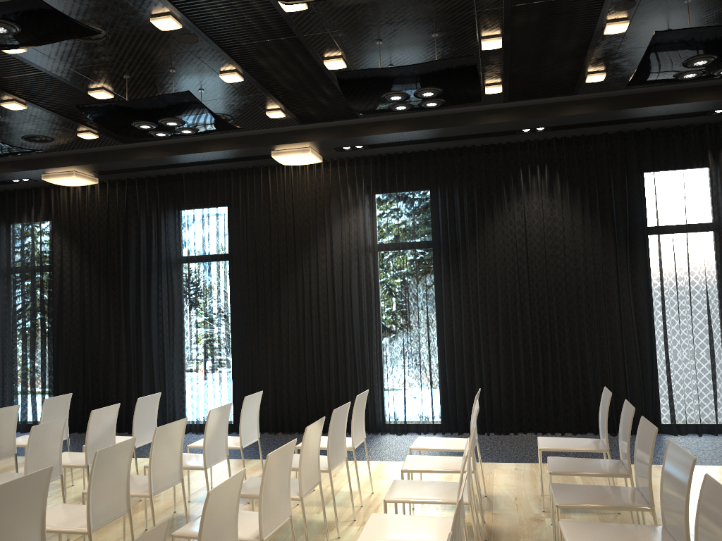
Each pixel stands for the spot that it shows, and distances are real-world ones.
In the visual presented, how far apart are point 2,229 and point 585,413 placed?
8.30 meters

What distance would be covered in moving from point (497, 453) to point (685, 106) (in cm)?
409

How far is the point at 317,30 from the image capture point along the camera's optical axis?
472cm

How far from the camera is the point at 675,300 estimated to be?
273 inches

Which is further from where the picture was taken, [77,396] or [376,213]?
[77,396]

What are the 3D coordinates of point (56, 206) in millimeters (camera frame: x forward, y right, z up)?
(8831, -4307, 901)

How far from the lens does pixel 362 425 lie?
529 centimetres

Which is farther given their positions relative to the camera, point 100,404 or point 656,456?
point 100,404

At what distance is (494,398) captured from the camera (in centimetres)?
729

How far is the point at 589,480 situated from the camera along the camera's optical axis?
5.41 metres

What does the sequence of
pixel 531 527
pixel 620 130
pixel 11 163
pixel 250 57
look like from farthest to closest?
pixel 11 163 > pixel 620 130 > pixel 250 57 > pixel 531 527

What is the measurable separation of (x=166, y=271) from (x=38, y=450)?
438 cm

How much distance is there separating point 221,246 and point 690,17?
581 centimetres

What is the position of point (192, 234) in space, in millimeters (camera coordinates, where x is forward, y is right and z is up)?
(8351, -2255, 485)

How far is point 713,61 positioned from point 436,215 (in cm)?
360

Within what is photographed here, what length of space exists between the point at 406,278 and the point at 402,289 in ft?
0.70

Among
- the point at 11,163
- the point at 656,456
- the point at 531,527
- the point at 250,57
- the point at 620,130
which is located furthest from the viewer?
the point at 11,163

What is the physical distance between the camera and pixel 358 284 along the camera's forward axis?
7.88m

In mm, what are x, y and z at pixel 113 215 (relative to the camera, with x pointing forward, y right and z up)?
(8642, -3426, 765)

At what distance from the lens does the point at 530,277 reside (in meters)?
7.43

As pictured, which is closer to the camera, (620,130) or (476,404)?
(476,404)

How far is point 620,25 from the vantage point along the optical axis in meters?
4.74

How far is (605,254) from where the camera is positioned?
7.25 meters
